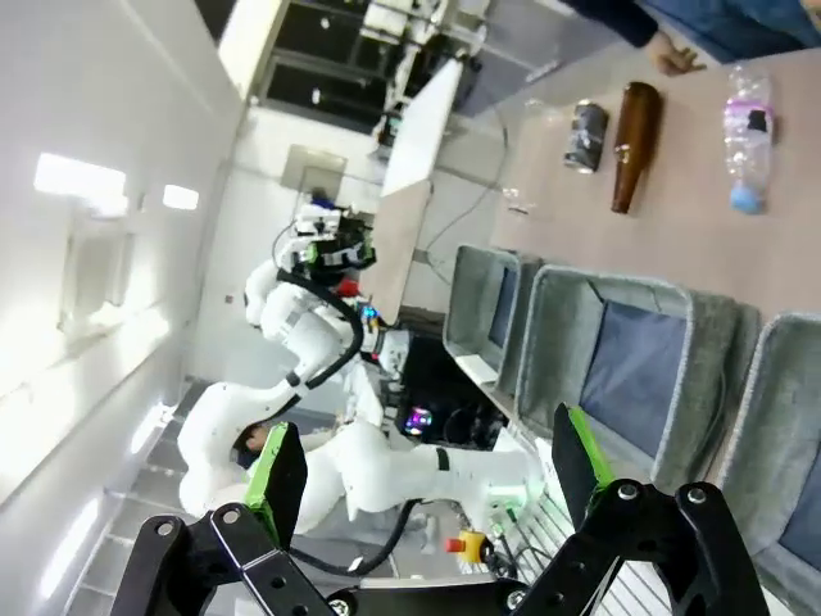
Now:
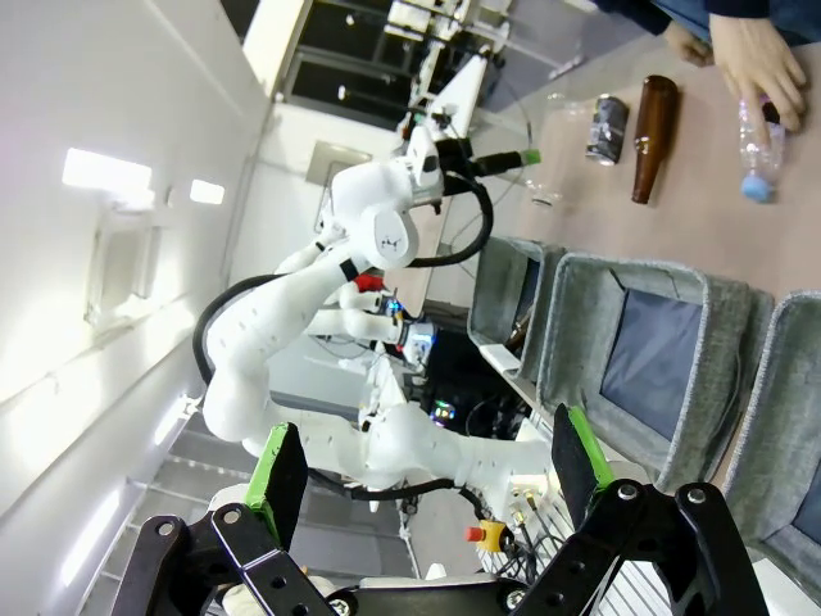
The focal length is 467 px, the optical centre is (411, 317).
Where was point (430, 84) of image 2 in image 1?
[406, 87]
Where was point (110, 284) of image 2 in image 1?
[84, 291]
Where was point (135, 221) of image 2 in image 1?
[108, 227]
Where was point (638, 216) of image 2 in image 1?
[618, 226]
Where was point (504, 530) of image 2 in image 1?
[484, 541]
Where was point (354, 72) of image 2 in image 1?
[329, 75]
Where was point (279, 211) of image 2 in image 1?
[253, 215]
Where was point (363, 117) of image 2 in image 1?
[338, 121]
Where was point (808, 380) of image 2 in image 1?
[796, 400]
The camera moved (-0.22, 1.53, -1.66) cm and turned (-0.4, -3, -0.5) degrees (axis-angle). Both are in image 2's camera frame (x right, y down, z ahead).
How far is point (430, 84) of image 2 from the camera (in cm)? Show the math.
Same point in image 1: (406, 87)
Lens distortion: too large to triangulate
Depth: about 541.0 cm
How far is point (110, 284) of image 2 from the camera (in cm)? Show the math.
Same point in image 1: (84, 291)
Lens distortion: too large to triangulate
Depth: about 259.3 cm
